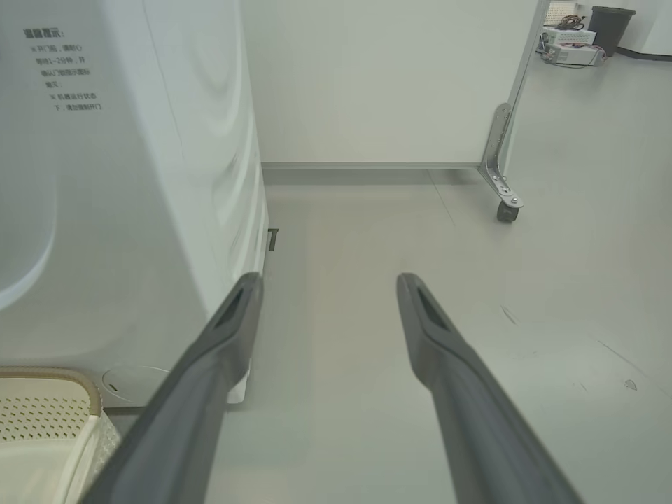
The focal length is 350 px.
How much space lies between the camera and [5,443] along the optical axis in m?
0.389

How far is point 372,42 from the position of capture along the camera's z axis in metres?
0.689

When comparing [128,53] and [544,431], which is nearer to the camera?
[128,53]

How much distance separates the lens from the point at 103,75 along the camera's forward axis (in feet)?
0.582

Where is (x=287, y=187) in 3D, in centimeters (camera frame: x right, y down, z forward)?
(-13.1, -17.0, 91.2)

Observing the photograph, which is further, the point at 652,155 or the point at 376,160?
the point at 652,155

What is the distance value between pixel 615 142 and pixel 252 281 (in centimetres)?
149.9

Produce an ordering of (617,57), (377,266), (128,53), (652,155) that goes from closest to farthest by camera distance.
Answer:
(128,53) < (377,266) < (652,155) < (617,57)

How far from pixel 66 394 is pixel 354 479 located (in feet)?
1.119

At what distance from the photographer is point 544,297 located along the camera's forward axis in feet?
2.135

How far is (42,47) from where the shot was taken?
6.50 inches

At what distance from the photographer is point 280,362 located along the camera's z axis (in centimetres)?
52.2

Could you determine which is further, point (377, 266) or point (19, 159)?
point (377, 266)

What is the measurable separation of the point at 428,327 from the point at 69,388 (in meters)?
0.428

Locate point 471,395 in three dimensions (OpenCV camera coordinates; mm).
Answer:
(26, 28, 68)

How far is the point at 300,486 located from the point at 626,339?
0.565 metres

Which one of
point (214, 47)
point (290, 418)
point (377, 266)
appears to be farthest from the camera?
point (377, 266)

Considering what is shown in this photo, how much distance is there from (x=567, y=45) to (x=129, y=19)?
8.724ft

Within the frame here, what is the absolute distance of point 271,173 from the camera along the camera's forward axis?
0.967 meters

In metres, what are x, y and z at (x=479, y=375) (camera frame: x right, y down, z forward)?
(0.029, 0.026, 0.073)

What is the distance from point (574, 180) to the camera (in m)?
0.975

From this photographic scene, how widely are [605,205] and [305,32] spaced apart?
0.831 metres

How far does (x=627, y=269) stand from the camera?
0.713 metres
